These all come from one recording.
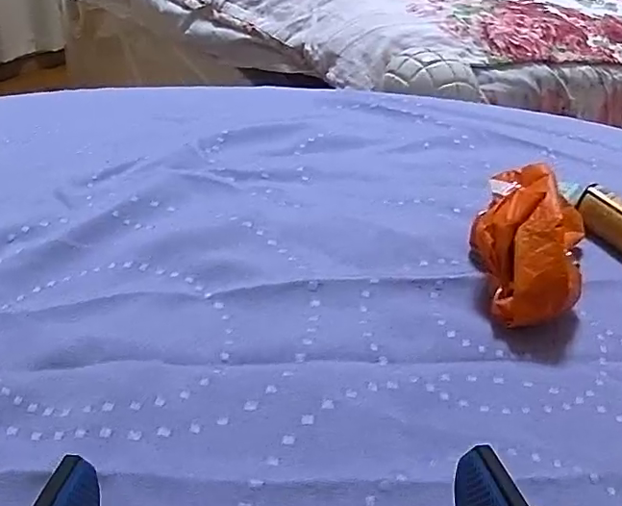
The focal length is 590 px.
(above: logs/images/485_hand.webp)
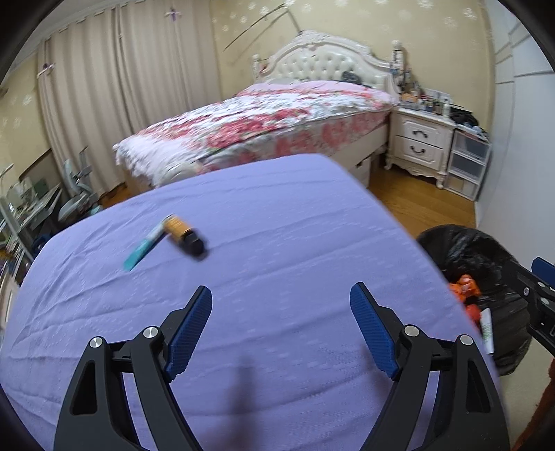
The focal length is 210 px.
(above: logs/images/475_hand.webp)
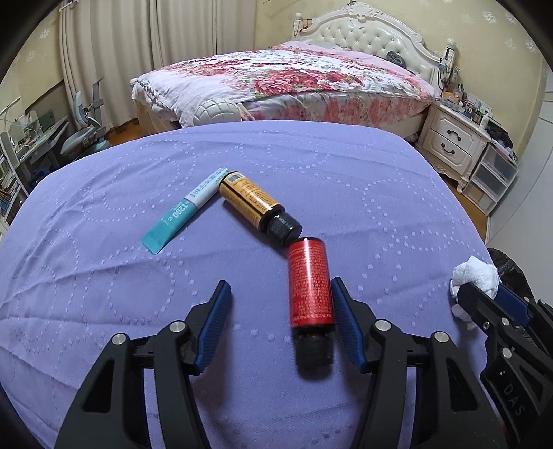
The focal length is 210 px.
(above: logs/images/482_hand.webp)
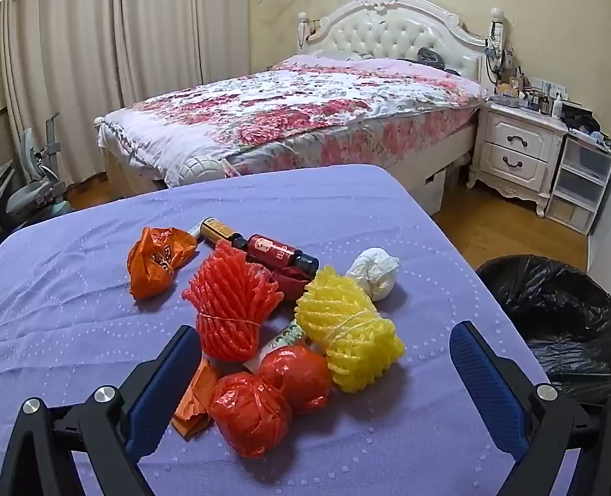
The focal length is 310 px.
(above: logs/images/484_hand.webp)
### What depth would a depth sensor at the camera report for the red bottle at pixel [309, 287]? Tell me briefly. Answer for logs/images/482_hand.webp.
Close to 10.4 centimeters.

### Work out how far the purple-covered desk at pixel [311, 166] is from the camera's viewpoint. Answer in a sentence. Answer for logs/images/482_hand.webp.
Its depth is about 20.2 centimeters.

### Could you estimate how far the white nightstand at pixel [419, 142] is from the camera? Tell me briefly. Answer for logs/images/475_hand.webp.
Approximately 126.1 centimeters.

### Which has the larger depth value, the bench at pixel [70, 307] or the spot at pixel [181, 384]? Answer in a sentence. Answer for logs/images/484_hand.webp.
The bench at pixel [70, 307] is deeper.

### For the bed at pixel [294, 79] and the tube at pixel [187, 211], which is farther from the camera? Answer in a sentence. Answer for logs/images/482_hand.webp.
The bed is more distant.

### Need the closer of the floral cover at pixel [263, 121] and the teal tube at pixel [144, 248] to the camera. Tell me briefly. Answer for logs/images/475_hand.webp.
the teal tube

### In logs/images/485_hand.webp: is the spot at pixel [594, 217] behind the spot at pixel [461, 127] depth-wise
no

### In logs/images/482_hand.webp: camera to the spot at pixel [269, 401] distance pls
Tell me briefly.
Roughly 8.3 centimeters.

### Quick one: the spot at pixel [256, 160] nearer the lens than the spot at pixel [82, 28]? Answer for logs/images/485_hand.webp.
yes

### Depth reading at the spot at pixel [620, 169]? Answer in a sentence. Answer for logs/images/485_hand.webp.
It's roughly 35.8 centimeters from the lens.

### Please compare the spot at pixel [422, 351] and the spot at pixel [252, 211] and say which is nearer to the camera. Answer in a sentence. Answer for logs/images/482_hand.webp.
It looks like the spot at pixel [422, 351] is nearer.

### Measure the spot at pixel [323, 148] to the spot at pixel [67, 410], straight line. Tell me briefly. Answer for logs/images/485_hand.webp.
Around 22.3 centimeters, point to point.

